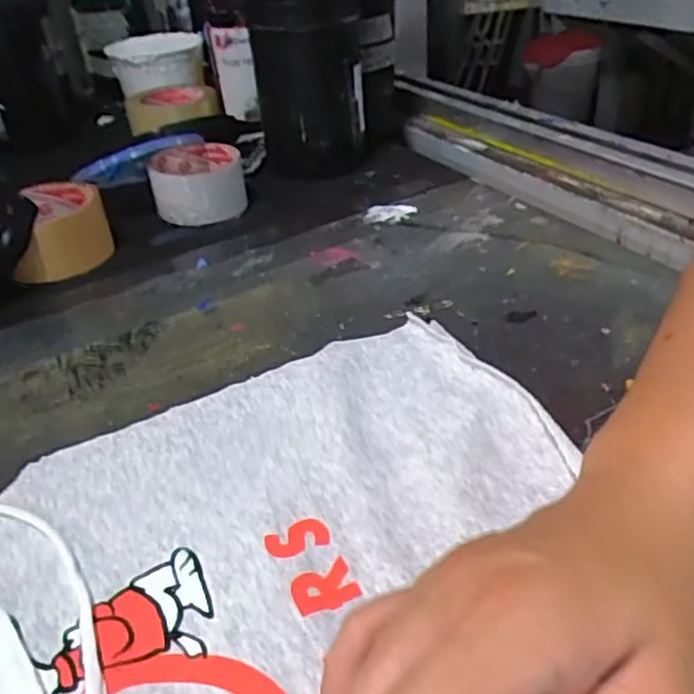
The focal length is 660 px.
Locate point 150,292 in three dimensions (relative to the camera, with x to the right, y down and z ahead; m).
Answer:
(-0.147, -0.041, 0.492)

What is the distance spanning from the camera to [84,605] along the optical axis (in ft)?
0.880

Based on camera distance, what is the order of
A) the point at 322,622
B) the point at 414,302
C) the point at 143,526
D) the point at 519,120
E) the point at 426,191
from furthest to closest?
the point at 519,120 > the point at 426,191 > the point at 414,302 > the point at 143,526 > the point at 322,622

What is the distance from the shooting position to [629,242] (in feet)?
1.787

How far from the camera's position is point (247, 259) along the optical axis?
0.528m

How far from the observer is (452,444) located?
32.4 cm

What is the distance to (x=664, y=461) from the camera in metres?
0.223

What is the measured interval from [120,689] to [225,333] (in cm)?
24.4

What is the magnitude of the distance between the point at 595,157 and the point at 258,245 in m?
0.313

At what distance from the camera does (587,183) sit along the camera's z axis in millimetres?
599

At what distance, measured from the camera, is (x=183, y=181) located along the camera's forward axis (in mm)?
557

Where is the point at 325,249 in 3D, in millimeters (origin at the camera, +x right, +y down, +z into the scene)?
(-17, -79, 533)

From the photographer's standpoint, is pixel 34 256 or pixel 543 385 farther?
pixel 34 256

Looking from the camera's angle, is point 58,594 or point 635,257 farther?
point 635,257

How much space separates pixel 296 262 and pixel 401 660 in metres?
0.378

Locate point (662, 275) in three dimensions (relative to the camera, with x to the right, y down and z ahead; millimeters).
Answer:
(219, -50, 456)

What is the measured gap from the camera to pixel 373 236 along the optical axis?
55.1cm

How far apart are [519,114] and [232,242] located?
34.5 cm

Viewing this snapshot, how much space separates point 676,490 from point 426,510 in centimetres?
11.4

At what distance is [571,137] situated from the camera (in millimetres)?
617

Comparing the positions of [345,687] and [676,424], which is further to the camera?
[676,424]

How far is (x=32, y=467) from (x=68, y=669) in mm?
122

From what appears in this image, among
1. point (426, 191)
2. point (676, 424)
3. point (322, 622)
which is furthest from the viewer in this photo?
point (426, 191)
